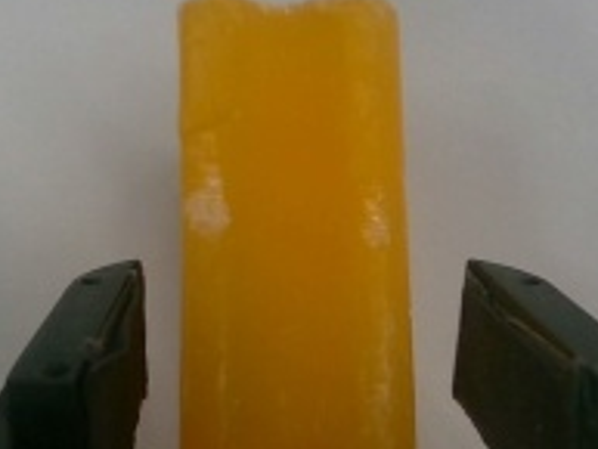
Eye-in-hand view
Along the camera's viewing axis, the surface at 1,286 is 0.142 metres out.
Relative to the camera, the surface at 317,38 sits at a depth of 0.086 metres.
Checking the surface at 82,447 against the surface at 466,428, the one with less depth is the surface at 82,447.
